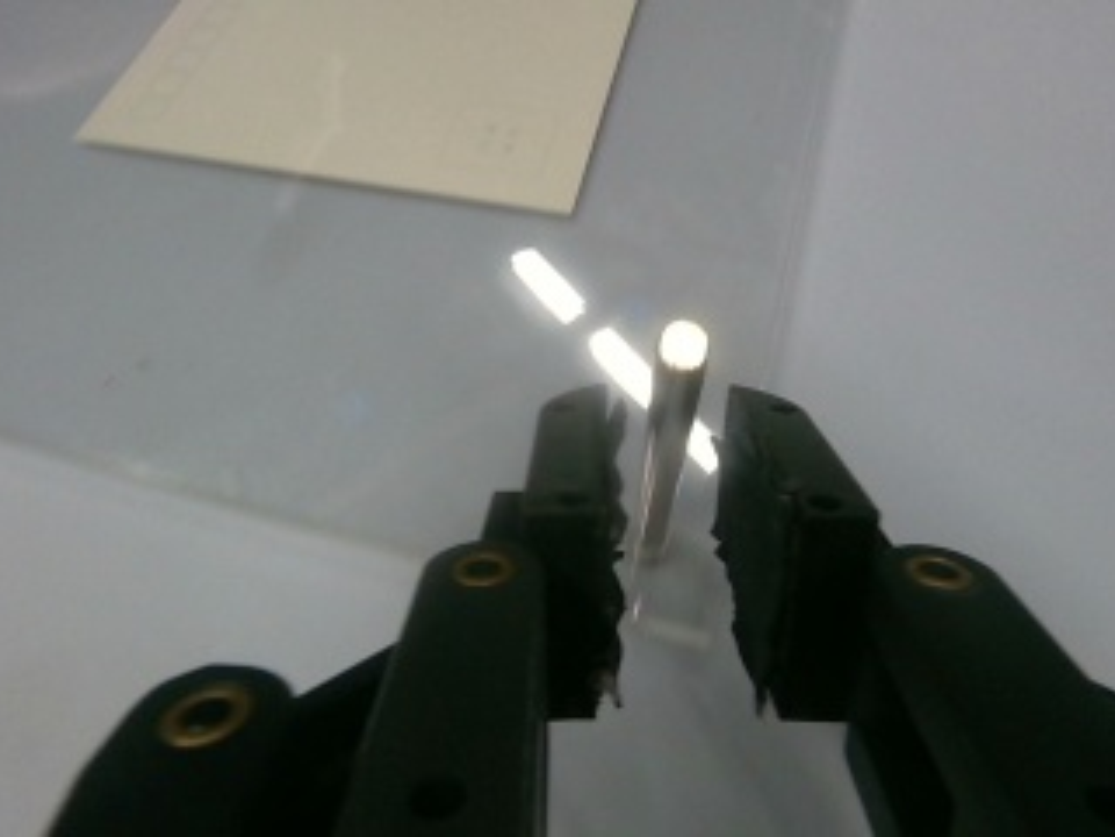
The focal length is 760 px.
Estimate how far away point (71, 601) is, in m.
0.149
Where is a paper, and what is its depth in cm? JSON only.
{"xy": [430, 95], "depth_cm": 20.9}
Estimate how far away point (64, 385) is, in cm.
17.0
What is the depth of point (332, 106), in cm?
20.7
